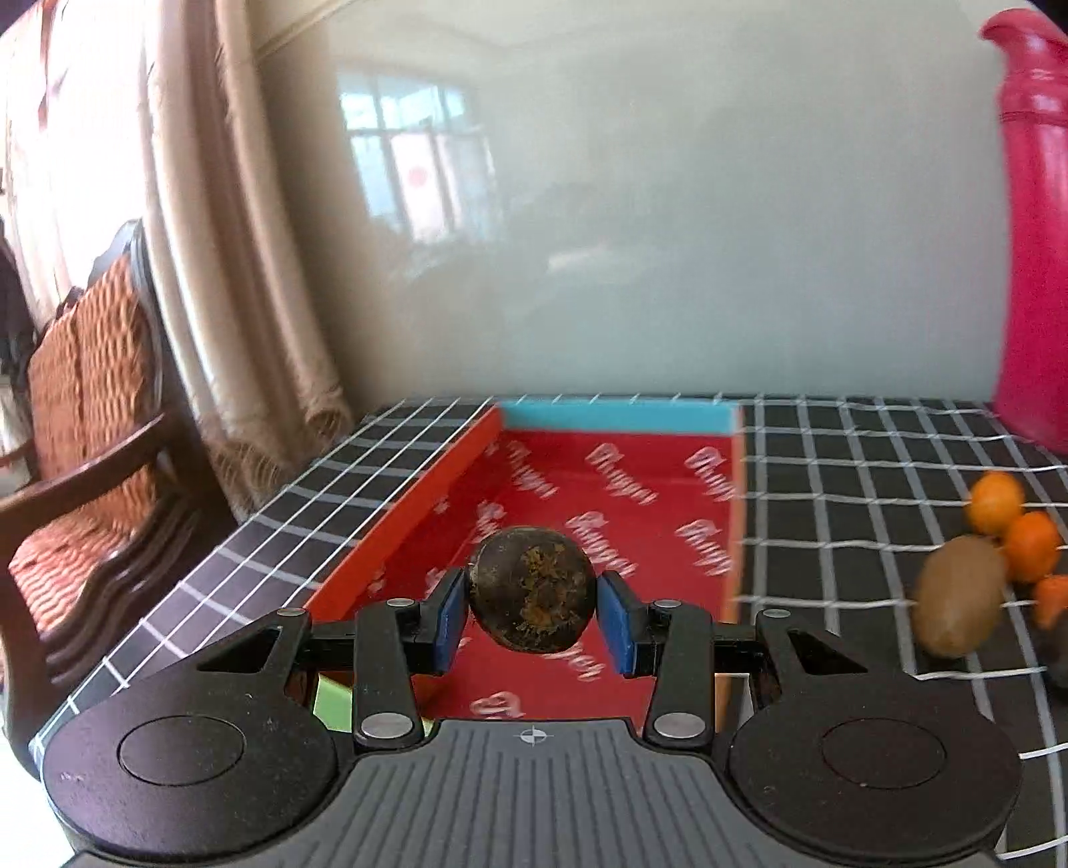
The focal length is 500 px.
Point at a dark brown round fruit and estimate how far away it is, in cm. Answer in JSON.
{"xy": [532, 581], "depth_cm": 13.4}
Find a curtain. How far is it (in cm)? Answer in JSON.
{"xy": [221, 266], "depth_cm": 48.7}
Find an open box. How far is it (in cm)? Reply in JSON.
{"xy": [615, 416], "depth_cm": 32.7}
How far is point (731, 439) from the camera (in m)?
0.297
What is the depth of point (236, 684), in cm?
6.3
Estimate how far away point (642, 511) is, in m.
0.307
